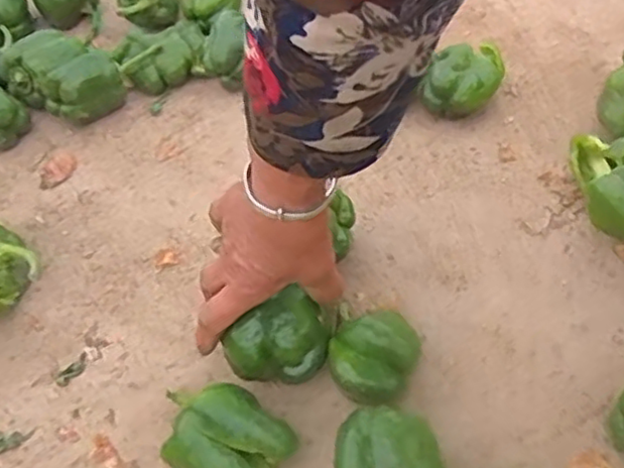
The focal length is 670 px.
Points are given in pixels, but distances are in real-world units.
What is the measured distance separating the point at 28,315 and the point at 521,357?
1.296 ft

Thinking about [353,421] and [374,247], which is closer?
[353,421]

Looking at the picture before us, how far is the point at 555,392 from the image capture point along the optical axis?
0.46 metres

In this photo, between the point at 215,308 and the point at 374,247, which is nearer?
the point at 215,308

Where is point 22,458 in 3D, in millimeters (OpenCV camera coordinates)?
(-201, 156, 494)

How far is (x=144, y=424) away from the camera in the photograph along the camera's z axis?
494 millimetres

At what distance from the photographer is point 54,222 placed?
2.098 feet

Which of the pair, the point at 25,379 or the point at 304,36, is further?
the point at 25,379

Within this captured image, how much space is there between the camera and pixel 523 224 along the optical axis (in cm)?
55.6

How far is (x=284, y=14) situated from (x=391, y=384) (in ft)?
0.89

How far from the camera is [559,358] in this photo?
1.561 feet

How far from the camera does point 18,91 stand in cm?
73.8

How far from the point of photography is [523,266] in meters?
0.53

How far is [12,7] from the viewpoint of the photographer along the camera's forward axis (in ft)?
2.67

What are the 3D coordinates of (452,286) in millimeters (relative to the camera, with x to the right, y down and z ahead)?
(112, 42, 529)

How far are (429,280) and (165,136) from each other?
32.0 cm

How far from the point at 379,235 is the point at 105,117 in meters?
0.34

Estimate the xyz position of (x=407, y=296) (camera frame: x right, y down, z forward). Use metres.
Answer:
(0.076, 0.049, 0.527)

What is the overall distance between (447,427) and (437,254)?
0.486 feet

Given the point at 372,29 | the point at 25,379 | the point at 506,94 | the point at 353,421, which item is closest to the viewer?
the point at 372,29

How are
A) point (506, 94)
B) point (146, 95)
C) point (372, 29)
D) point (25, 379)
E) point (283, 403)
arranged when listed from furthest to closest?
point (146, 95)
point (506, 94)
point (25, 379)
point (283, 403)
point (372, 29)

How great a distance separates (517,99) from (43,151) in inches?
19.14

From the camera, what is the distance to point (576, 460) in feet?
1.39
